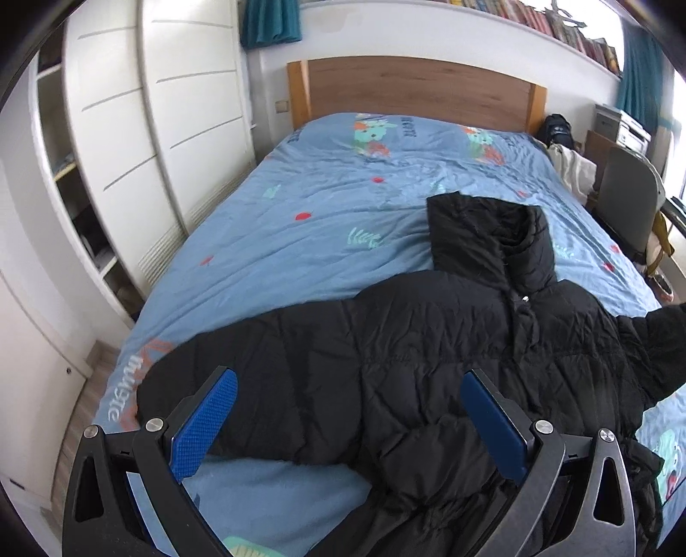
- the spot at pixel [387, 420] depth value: 0.256m
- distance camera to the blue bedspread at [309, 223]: 0.617m
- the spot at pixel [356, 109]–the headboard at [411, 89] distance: 0.345m
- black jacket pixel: [407, 368]
